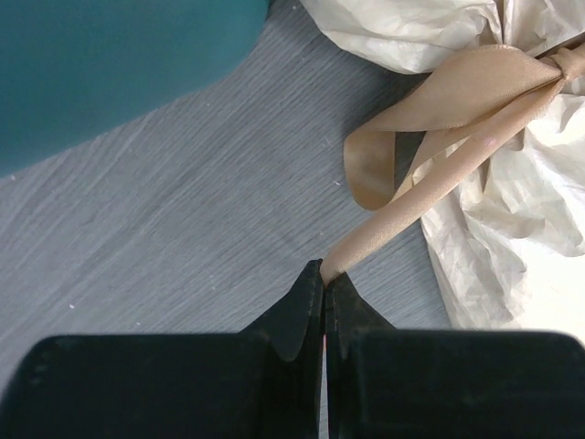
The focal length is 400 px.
- Give the 3D distance separating the spot at [6, 220] and the spot at [56, 262].
[A] 0.01 m [B] 0.04 m [C] 0.02 m
- [B] 0.04 m
- Now determine: the spot at [555, 205] or the spot at [56, 262], which is farther from the camera?
[A] the spot at [56, 262] [B] the spot at [555, 205]
- [A] the spot at [56, 262]
- What distance is the spot at [164, 133] from the camera at?
[A] 0.39 m [B] 0.21 m
- [B] 0.21 m
- distance the spot at [537, 57] and the spot at [555, 205]
[A] 0.08 m [B] 0.02 m [C] 0.03 m [D] 0.05 m
- [D] 0.05 m
